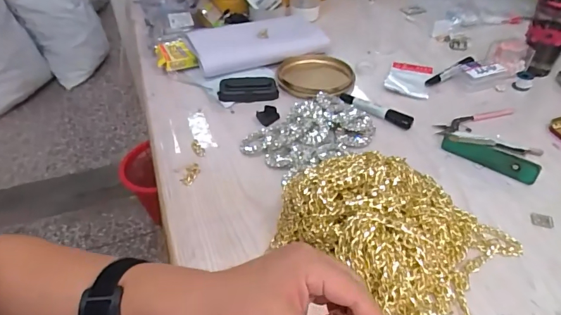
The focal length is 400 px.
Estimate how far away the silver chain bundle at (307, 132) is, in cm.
64.9
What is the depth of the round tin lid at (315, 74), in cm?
78.8
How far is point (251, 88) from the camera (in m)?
0.728
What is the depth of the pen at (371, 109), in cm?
69.9
